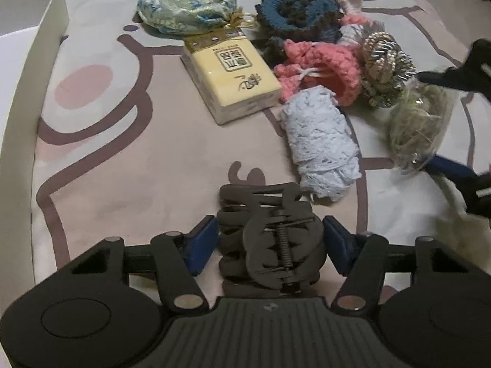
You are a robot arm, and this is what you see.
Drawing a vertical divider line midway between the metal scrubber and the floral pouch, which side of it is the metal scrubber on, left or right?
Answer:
Right
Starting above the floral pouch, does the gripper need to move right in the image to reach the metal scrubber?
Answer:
Yes
